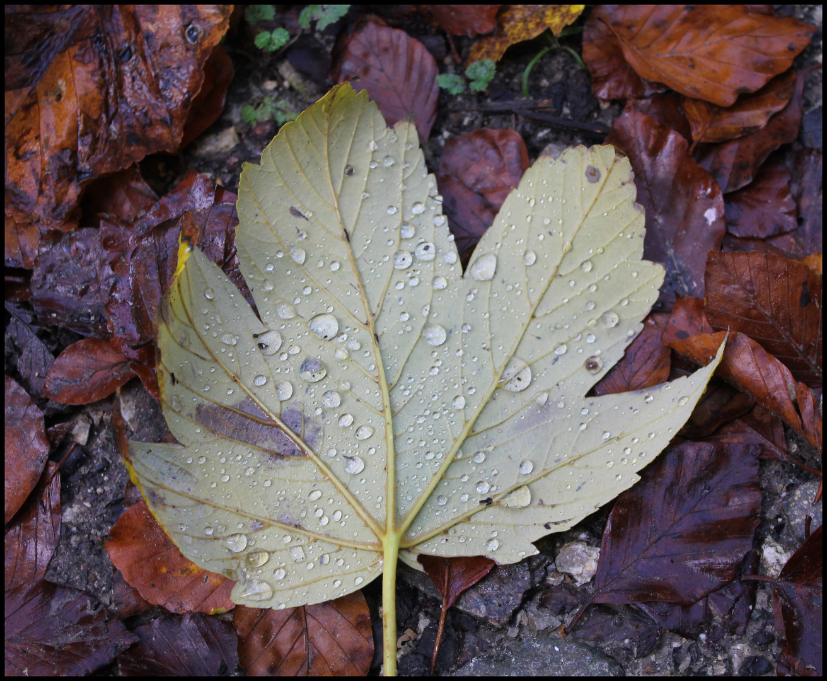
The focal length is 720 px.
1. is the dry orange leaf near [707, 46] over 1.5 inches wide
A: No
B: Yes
A
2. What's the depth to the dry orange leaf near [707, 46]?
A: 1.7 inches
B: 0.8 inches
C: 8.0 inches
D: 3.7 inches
C
